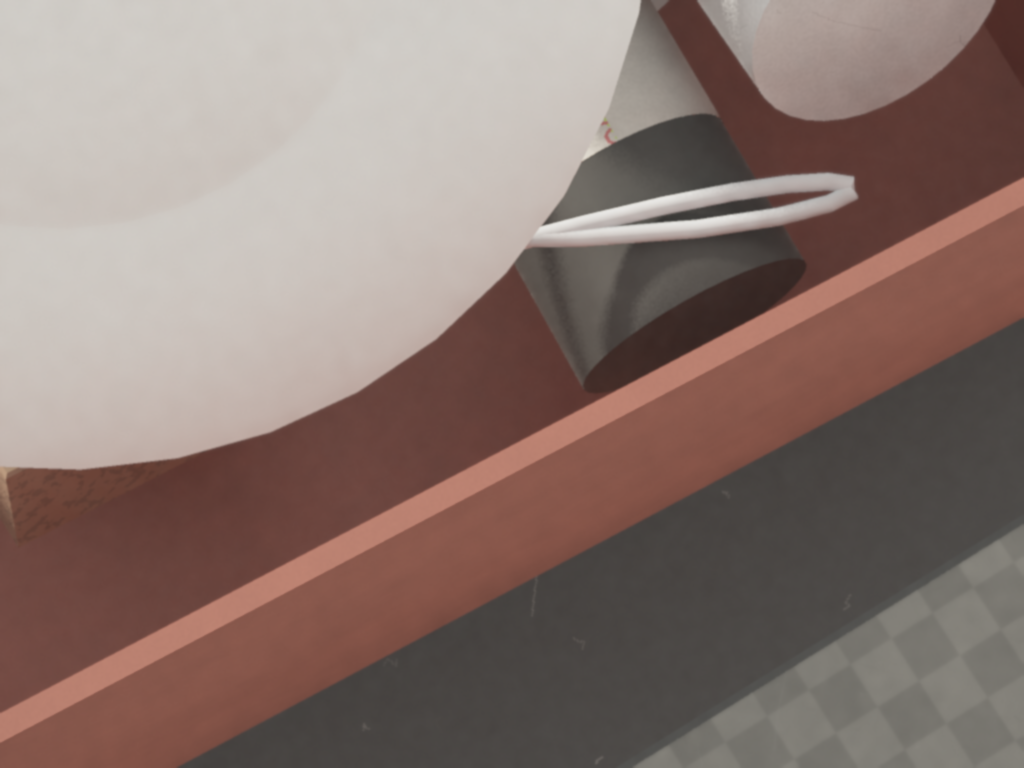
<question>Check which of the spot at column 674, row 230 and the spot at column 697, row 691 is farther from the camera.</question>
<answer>That's the spot at column 697, row 691.</answer>
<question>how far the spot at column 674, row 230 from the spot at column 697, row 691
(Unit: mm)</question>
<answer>Somewhere around 140 millimeters.</answer>
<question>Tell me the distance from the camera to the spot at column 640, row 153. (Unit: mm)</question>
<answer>Looks like 477 millimeters.</answer>
